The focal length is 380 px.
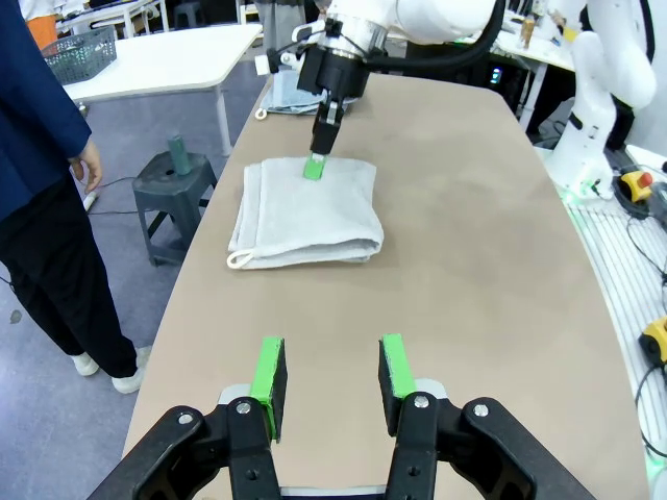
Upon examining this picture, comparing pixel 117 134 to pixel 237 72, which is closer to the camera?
pixel 117 134

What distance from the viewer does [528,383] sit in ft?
1.24

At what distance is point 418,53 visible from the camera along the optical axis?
1.76m

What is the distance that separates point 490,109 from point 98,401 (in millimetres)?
1578

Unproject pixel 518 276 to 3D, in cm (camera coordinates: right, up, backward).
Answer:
(25.7, -2.7, -47.9)

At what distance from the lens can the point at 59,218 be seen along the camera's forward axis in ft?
2.26

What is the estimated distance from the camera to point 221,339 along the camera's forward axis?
40.7 centimetres

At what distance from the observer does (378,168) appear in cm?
62.0

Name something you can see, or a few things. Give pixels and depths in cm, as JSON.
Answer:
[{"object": "cream towel", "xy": [309, 207], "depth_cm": 50.3}, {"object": "basket", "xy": [77, 52], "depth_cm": 91.0}, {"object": "stool", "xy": [178, 178], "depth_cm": 132.4}]

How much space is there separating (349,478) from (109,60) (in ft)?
4.62

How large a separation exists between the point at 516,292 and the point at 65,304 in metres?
1.00

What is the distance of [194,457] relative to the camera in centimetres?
9.1

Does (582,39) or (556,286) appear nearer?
(556,286)

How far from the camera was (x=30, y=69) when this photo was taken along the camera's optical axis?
17.57 inches

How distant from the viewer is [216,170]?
80.07 inches

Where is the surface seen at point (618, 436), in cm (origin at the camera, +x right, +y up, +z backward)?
(34.4, -21.6, -32.2)

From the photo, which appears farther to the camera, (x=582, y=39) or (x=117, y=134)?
(x=117, y=134)

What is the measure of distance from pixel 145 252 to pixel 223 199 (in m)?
1.31
